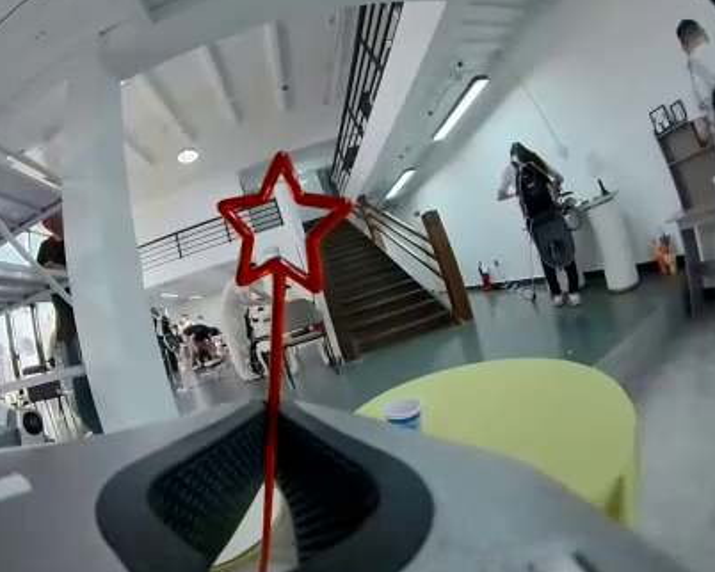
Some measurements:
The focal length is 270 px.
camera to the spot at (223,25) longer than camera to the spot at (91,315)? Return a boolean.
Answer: true
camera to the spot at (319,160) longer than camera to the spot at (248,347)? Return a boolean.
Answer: true
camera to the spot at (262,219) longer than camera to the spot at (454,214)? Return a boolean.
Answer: true
